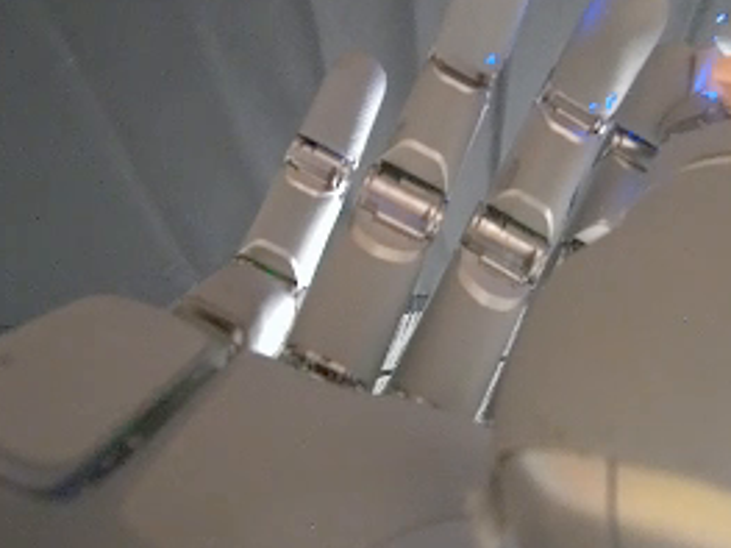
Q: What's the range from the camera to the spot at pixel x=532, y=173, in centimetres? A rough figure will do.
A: 12 centimetres from the camera.
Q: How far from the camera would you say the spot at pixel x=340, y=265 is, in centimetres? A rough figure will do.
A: Roughly 12 centimetres from the viewpoint.
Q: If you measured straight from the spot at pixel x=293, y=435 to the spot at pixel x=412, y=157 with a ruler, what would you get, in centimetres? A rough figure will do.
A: It comes to 7 centimetres.
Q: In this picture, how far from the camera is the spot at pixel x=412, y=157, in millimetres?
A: 118 millimetres, roughly.
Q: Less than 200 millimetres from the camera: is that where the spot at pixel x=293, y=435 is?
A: yep
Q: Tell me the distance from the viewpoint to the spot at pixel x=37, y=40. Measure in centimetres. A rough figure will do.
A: Estimated at 56 centimetres.
